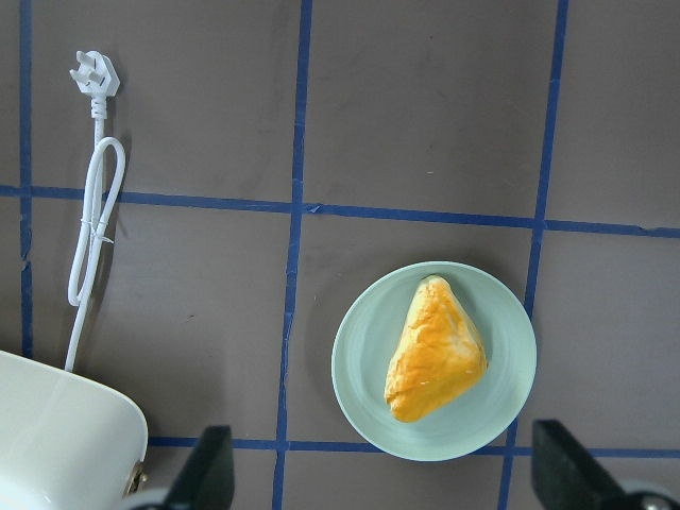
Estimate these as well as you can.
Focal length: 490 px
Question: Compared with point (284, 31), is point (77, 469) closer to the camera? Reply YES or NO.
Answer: YES

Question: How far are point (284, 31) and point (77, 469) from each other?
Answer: ~39.3 cm

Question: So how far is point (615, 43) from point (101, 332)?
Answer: ~56.0 cm

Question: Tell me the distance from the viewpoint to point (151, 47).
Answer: ~43.5 cm

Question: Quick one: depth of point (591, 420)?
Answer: ~51.8 cm

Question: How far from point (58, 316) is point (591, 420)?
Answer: ~54.7 cm

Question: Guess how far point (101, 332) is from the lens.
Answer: ~46.8 cm

